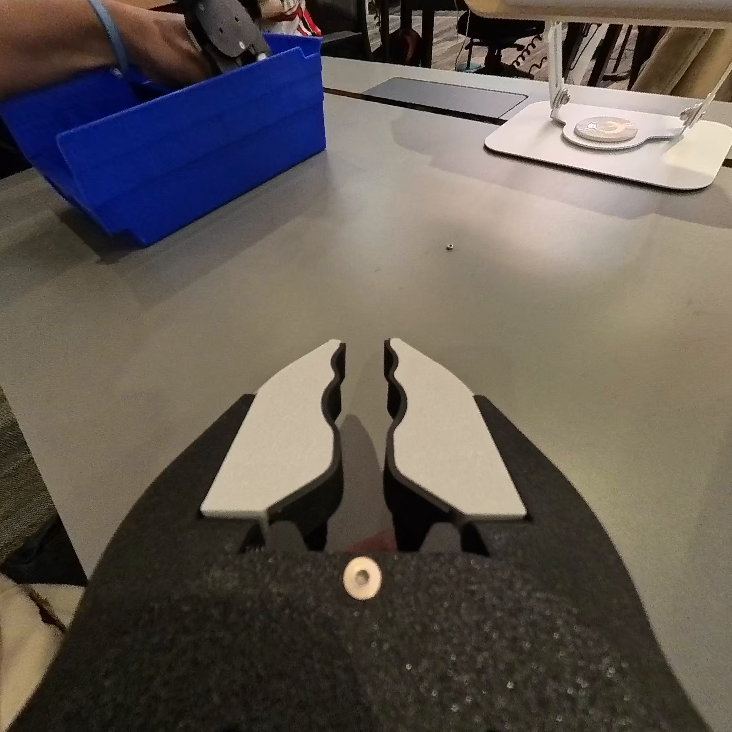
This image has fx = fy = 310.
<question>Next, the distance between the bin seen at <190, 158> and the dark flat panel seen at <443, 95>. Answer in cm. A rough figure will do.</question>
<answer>42</answer>
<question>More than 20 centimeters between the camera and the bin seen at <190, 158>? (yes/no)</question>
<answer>yes</answer>
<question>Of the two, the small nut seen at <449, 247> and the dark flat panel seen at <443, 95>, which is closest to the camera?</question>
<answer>small nut</answer>
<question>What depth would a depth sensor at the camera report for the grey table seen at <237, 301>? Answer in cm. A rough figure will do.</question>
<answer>26</answer>
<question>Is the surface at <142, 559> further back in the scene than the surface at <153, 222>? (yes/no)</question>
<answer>no</answer>
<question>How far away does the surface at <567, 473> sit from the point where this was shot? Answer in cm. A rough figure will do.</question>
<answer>16</answer>
